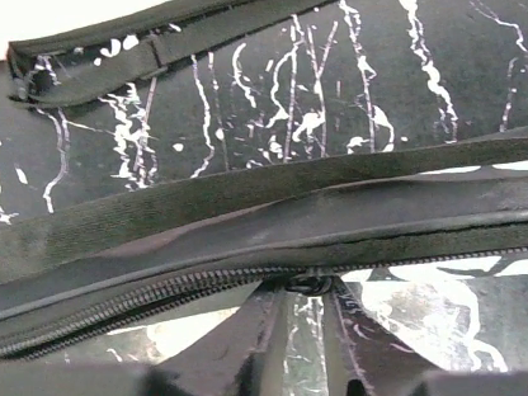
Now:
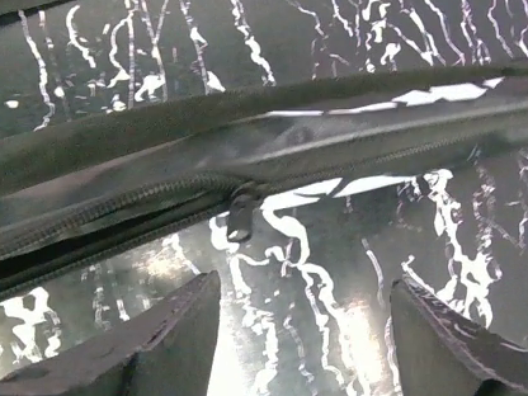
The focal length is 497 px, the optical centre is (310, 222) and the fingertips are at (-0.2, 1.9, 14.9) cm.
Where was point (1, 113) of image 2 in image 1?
[168, 156]
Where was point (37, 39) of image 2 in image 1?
[205, 82]
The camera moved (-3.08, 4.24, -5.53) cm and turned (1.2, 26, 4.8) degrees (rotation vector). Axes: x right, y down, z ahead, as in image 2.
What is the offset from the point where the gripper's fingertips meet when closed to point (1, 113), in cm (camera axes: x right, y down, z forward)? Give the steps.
Same point in image 1: (168, 156)
Lens distortion: small
Corrected for the turn = (168, 156) rotated by (-1.2, -26, -4.8) degrees = (-142, 176)
Parallax in x = -142 - 1 = -143 px
Pixels from centre = -142 - 310 = -452 px
Depth = (focal length * move right - pixels from centre * move ahead) / parallax = (497 * (-3.08) - (-452) * (-5.53)) / (-143) = (-1530.76 - 2499.56) / (-143) = -4030.32 / (-143) = 28.2 cm
Right of the camera ≈ -17.7 cm
Down from the camera ≈ -6.3 cm
From the fingertips = (right, down, depth) - fingertips = (-17.7, -6.3, 28.2) - (-0.2, 1.9, 14.9) = (-17.5, -8.2, 13.3) cm
Between the fingers? no
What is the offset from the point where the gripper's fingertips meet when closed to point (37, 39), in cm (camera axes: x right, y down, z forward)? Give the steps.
Same point in image 1: (205, 82)
Lens distortion: small
Corrected for the turn = (205, 82) rotated by (-1.2, -26, -4.8) degrees = (-91, 83)
Parallax in x = -91 - 37 = -128 px
Pixels from centre = -91 - 310 = -401 px
Depth = (focal length * move right - pixels from centre * move ahead) / parallax = (497 * (-3.08) - (-401) * (-5.53)) / (-128) = (-1530.76 - 2217.53) / (-128) = -3748.29 / (-128) = 29.3 cm
Right of the camera ≈ -16.3 cm
Down from the camera ≈ -10.9 cm
From the fingertips = (right, down, depth) - fingertips = (-16.3, -10.9, 29.3) - (-0.2, 1.9, 14.9) = (-16.1, -12.8, 14.4) cm
Between the fingers? no
